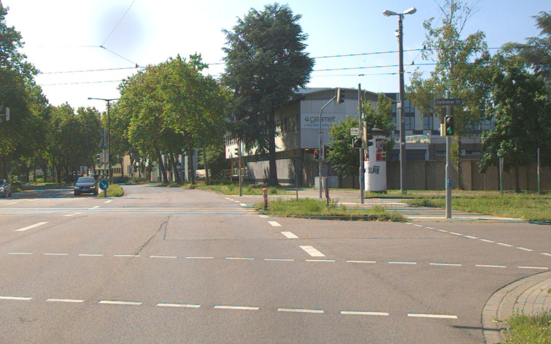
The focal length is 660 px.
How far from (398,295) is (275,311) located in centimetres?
177

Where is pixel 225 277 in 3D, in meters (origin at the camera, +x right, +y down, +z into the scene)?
(-0.71, 1.44, 9.34)

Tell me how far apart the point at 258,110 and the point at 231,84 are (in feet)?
12.5

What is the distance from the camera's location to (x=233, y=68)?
67209 millimetres

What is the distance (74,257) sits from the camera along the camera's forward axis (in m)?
11.6

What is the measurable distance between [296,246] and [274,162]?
56.1m

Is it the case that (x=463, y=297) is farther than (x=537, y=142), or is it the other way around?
(x=537, y=142)

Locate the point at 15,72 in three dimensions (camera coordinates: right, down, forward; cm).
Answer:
(-2479, -905, 6118)

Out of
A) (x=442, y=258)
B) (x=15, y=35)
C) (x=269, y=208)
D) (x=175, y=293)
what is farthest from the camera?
(x=15, y=35)

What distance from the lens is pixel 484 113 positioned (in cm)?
4531

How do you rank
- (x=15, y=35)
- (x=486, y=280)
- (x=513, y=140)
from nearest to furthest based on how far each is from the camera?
(x=486, y=280) < (x=513, y=140) < (x=15, y=35)

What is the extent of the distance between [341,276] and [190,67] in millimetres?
54694

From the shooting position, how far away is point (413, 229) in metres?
16.5

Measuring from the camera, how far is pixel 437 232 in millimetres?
15908

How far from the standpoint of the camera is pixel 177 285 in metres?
8.64

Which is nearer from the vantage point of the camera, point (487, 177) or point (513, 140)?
point (513, 140)

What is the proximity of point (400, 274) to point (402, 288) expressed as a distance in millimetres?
1015

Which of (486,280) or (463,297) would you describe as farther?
(486,280)

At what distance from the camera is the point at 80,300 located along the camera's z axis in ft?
25.0

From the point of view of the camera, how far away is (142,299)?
25.5 feet

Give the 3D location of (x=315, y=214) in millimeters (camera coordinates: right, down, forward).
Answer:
(1233, 1237, 20316)

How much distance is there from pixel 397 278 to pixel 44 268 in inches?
216

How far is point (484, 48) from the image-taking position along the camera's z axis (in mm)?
48640
